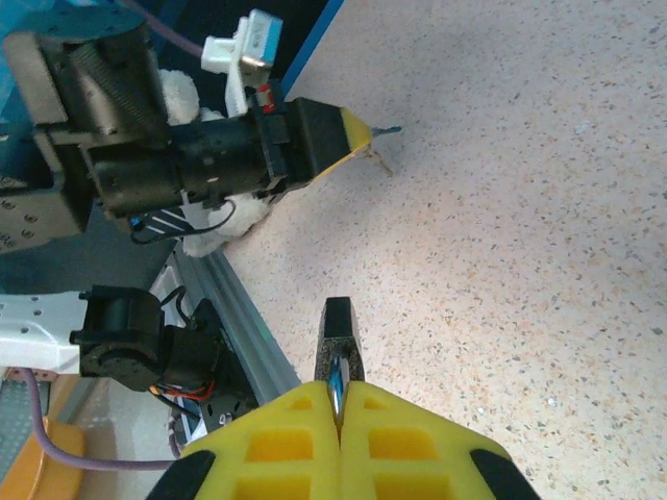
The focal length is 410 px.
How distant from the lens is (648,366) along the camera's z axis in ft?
0.64

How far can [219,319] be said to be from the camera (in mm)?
515

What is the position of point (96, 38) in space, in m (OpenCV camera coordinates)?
(-0.120, -0.109, 0.203)

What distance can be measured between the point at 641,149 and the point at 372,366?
225 mm

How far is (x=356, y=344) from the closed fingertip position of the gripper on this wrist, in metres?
0.02

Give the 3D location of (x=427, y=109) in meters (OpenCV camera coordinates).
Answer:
(0.087, -0.135, 0.379)

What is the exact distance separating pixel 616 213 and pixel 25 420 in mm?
948

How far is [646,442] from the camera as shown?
0.612ft

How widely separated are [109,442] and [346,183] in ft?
1.79

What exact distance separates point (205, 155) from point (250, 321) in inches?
9.40

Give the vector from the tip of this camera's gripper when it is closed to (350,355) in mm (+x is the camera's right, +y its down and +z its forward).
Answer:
(2, -10, 6)

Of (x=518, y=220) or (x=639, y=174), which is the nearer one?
(x=639, y=174)

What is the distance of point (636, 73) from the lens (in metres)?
0.25

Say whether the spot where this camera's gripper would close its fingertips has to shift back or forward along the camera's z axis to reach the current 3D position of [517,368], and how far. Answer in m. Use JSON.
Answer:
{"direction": "forward", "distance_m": 0.146}

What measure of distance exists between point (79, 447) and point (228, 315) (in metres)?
0.40

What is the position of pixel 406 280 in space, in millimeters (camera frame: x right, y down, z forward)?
(57, 21, 323)

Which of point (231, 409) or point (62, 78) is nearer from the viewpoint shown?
point (62, 78)

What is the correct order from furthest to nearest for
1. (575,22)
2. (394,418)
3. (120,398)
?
(120,398) → (575,22) → (394,418)

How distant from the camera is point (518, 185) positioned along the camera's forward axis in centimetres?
28.3

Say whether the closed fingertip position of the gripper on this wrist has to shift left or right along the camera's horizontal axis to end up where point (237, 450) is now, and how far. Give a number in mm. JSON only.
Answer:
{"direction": "left", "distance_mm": 17}

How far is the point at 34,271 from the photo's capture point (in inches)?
24.63

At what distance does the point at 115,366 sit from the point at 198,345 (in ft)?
0.28

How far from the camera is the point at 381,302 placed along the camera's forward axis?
334mm

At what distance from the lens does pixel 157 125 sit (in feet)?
0.80

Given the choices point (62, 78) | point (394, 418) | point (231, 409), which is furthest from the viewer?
point (231, 409)

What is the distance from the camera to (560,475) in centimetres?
20.5

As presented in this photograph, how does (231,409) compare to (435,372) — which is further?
(231,409)
